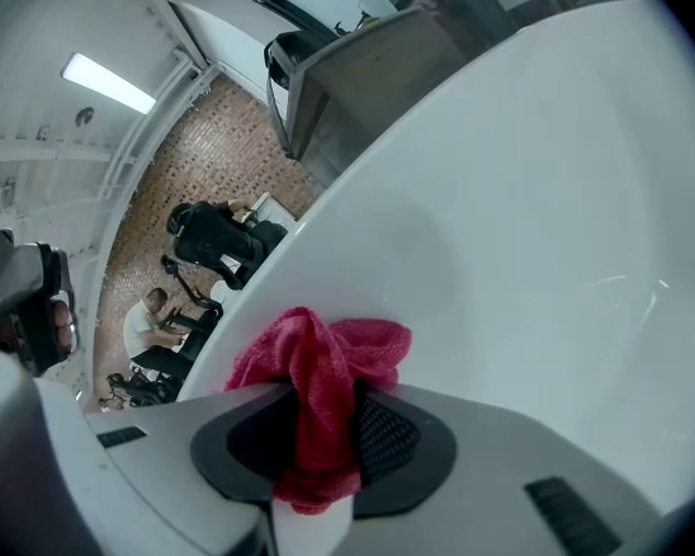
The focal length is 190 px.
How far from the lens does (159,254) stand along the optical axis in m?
1.765

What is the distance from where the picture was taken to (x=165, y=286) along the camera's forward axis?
1917 mm

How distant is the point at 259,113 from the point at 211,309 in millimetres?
2070

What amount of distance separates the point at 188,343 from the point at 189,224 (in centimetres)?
106.2

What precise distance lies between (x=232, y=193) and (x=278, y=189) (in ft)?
1.694

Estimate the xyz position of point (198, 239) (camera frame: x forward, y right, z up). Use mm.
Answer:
(1004, -934, 253)

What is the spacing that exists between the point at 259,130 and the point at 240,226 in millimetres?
1354

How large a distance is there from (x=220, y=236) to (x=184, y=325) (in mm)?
897

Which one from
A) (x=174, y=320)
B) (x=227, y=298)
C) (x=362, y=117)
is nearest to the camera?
(x=362, y=117)

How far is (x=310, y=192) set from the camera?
6.732 feet

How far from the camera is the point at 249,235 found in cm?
117.8

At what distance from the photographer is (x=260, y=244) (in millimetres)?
1205

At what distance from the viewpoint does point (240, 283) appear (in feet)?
4.030

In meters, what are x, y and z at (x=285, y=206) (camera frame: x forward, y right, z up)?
(2.036, -0.688, 0.818)

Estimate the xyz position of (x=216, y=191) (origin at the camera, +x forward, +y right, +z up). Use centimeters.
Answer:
(175.7, -143.7, 98.0)

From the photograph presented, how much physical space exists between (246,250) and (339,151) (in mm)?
946

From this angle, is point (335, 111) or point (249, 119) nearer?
point (335, 111)

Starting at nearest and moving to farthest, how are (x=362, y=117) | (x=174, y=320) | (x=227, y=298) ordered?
(x=362, y=117) < (x=174, y=320) < (x=227, y=298)

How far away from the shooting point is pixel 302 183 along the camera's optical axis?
1.995 meters

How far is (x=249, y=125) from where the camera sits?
1.599 m

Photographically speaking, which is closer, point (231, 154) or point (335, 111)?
point (335, 111)

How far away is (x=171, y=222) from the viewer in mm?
885

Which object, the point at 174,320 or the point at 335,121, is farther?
the point at 174,320
